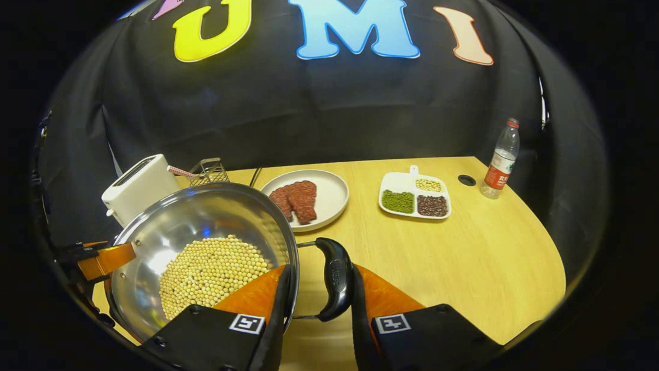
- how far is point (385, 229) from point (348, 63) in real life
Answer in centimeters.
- 48.6 cm or so.
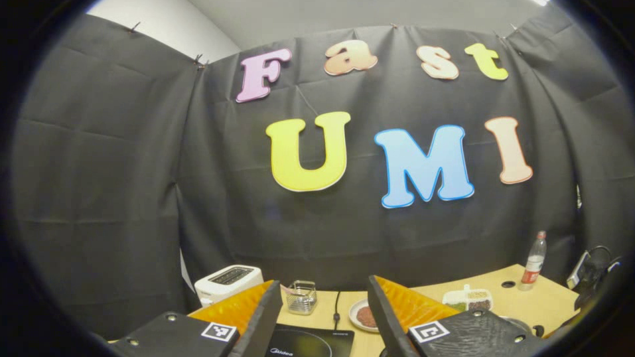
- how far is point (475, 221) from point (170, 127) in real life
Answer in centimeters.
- 150.0 cm or so.
